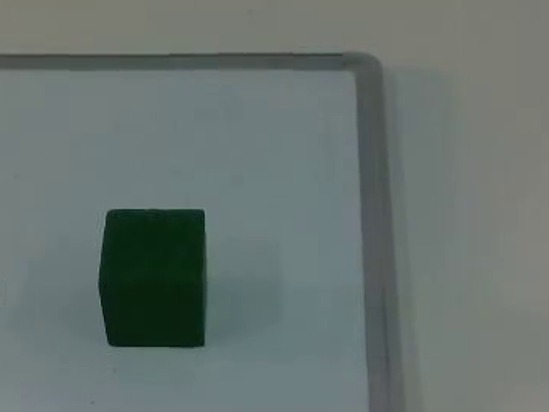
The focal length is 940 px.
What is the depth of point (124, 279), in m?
0.430
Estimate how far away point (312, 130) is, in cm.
56.3
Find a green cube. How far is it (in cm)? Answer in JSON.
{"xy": [154, 278], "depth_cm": 42.8}
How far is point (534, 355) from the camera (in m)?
0.453
